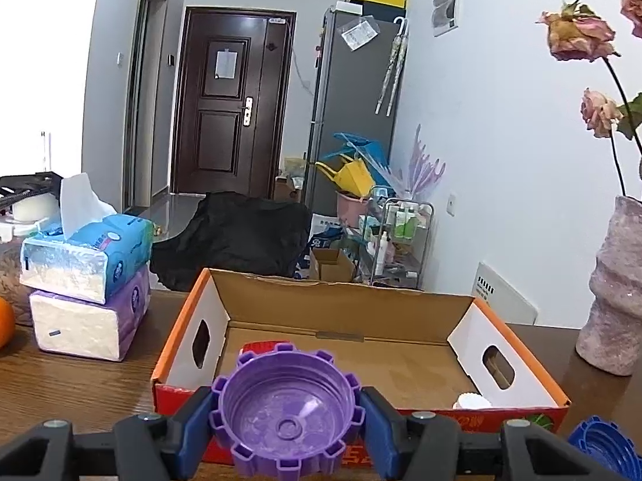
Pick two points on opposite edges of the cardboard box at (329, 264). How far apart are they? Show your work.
Physical span ≈ 23.6 cm
Endpoints: (309, 264), (354, 266)
Span in the image = √((354 - 309)² + (266 - 264)²) = 45 px
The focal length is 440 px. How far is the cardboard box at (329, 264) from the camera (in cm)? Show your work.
Depth = focal length × physical span / span in the image = 440 × 23.6 / 45 = 230.8 cm
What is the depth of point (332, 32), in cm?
255.6
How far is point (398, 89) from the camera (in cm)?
269.6
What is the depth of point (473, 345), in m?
0.468
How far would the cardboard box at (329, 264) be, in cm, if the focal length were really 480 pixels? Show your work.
Depth = focal length × physical span / span in the image = 480 × 23.6 / 45 = 251.7 cm
